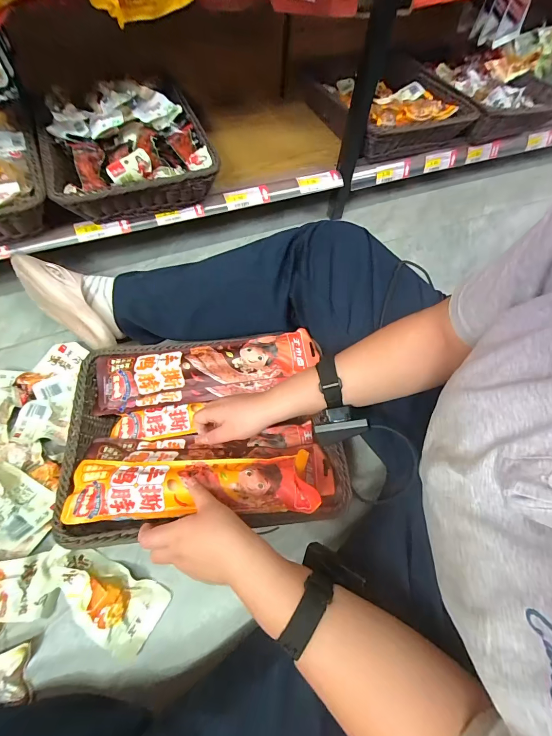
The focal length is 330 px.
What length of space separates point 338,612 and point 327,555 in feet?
0.229

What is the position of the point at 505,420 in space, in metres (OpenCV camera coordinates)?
(0.155, 0.036, 0.223)

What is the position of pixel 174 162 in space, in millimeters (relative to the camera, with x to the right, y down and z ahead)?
(-190, -386, 617)

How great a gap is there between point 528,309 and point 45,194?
672 millimetres

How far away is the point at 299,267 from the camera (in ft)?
1.789

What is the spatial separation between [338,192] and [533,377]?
67.1cm

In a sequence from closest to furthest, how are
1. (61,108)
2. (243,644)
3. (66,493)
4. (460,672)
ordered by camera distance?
(460,672)
(243,644)
(66,493)
(61,108)

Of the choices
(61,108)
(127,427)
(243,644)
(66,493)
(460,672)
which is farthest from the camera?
(61,108)

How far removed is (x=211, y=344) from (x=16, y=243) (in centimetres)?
38.9

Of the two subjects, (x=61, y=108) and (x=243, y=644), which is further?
(x=61, y=108)

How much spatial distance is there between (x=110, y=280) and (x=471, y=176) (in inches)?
39.61

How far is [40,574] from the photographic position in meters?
0.442

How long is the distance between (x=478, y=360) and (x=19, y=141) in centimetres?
81.4

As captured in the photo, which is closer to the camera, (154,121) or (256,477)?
(256,477)

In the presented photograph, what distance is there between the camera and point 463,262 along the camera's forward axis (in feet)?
2.608

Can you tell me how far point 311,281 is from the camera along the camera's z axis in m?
0.547

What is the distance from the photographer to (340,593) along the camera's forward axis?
1.046 feet

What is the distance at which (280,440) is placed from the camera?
51.4cm

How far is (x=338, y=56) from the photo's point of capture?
30.28 inches

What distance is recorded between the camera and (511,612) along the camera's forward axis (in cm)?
19.2

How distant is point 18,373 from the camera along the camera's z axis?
57.5 cm

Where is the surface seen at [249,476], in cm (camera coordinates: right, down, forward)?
(-3.4, 14.0, 42.6)
